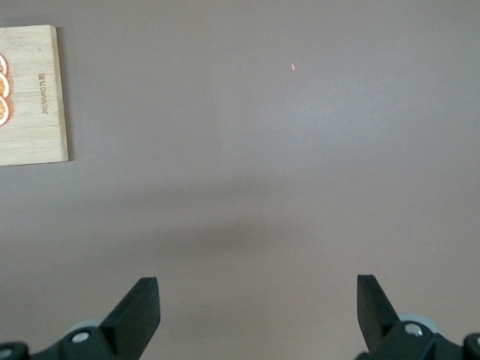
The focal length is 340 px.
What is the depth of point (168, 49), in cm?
59.4
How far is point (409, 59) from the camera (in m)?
0.594
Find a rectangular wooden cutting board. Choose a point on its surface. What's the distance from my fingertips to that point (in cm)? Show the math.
Where the fingertips would meet: at (258, 282), depth ≈ 16.4 cm
Rectangular wooden cutting board: at (31, 105), depth ≈ 58.3 cm
Forward = object depth - fingertip depth = 58.3 - 16.4 = 41.9 cm
Right of the fingertips ≈ -42.4 cm
Down from the fingertips ≈ -15.3 cm
Total distance = √(forward² + right² + down²) = √(41.9² + (-42.4)² + (-15.3)²) = 61.5 cm
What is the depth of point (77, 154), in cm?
60.4
